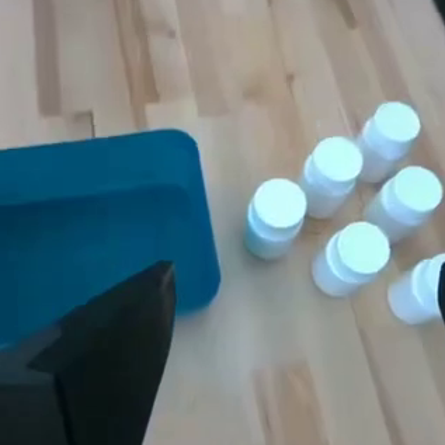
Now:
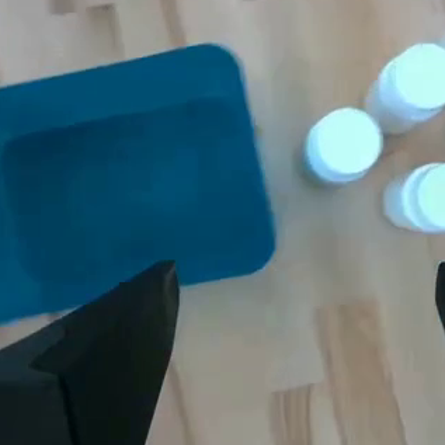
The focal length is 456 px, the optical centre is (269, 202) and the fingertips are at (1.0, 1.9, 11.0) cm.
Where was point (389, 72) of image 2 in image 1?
[311, 159]
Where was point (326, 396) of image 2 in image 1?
out of view
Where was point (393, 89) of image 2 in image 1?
[315, 168]
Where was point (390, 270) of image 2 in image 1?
[321, 333]
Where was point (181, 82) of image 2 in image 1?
[147, 162]
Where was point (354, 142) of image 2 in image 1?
[286, 202]
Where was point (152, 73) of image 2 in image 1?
[122, 151]
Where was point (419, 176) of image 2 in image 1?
[338, 234]
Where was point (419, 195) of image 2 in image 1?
[339, 249]
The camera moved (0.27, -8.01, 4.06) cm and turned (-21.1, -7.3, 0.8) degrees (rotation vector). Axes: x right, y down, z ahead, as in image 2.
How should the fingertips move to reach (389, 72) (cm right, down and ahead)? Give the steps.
Same point in image 1: (311, 159)
Lens distortion: small
With the camera's turn undone = (311, 159) rotated by (21.1, 7.3, -0.8) degrees = (378, -30)
Shift in y = -30 - 72 = -102 px
Pixels from centre = -30 - 202 = -232 px
Depth = (focal length * move down - pixels from centre * move ahead) / shift = (456 * (-8.01) - (-232) * 4.06) / (-102) = (-3652.56 - (-941.92)) / (-102) = -2710.64 / (-102) = 26.6 cm
Right of the camera = (x - centre x) * depth / focal length = (389 - 269) * 26.6 / 456 = 7.0 cm
Down from the camera = (y - centre y) * depth / focal length = (72 - 202) * 26.6 / 456 = -7.6 cm
Offset = (right, down, depth) - fingertips = (7.0, -7.6, 26.6) - (1.0, 1.9, 11.0) = (6.0, -9.5, 15.6) cm
Between the fingers? no
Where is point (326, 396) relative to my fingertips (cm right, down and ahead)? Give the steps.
Same point in image 1: out of view, so can't triangulate
Depth: about 31.8 cm
Right of the camera = (x - centre x) * depth / focal length = (326 - 269) * 31.8 / 456 = 4.0 cm
Down from the camera = (y - centre y) * depth / focal length = (396 - 202) * 31.8 / 456 = 13.5 cm
Offset = (right, down, depth) - fingertips = (4.0, 13.5, 31.8) - (1.0, 1.9, 11.0) = (3.0, 11.6, 20.8) cm
Between the fingers? no
